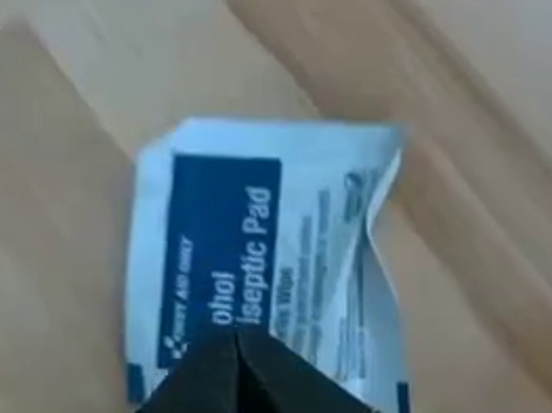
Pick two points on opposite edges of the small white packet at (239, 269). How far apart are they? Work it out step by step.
True span ~ 4.3 cm
Endpoints: (129, 266), (385, 274)
Span in the image = sqrt((385 - 129)**2 + (274 - 266)**2) = 256 px
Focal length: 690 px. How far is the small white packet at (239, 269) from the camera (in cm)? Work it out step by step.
Depth = focal length * true span / span in the image = 690 * 4.3 / 256 = 11.6 cm
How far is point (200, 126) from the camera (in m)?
0.12
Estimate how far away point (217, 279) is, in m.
0.12
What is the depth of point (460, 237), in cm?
11.1
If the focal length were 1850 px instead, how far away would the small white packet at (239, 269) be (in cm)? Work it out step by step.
Depth = focal length * true span / span in the image = 1850 * 4.3 / 256 = 31.1 cm
